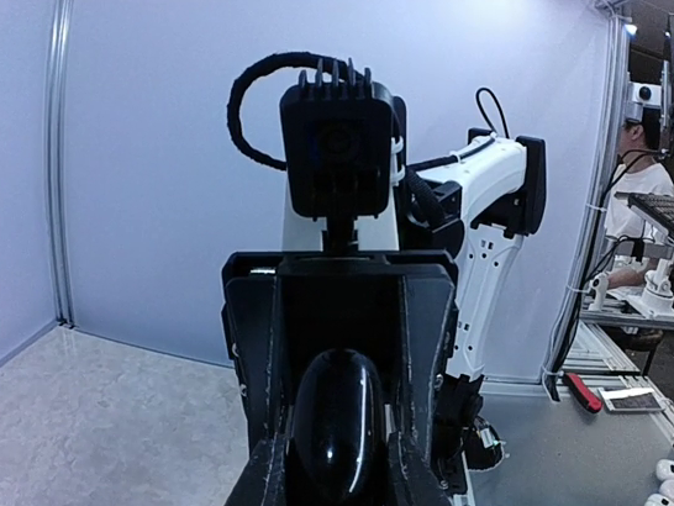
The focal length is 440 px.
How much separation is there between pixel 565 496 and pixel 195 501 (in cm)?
49.8

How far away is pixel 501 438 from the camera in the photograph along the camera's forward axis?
0.62m

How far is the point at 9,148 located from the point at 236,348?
762 millimetres

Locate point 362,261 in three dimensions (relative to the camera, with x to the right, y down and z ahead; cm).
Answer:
(1.0, 0.3, 17.6)

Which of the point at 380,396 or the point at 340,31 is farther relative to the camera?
the point at 340,31

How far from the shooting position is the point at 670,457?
541 mm

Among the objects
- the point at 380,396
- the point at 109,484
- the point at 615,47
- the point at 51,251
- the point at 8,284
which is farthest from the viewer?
the point at 51,251

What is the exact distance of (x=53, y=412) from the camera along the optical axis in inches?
21.25

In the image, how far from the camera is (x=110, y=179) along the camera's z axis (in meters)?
0.75

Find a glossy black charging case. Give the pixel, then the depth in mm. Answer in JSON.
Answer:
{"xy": [336, 437], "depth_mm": 87}

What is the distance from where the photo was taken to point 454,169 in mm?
364

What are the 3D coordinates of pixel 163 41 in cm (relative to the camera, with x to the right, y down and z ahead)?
(-30.6, -37.2, 66.6)

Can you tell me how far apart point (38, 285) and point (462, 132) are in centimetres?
86.6

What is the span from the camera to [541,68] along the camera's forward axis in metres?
0.62

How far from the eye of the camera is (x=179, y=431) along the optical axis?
0.57 metres

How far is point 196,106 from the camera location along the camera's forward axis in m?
0.70

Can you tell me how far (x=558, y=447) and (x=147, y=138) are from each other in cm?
88.2

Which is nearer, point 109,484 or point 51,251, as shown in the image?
point 109,484
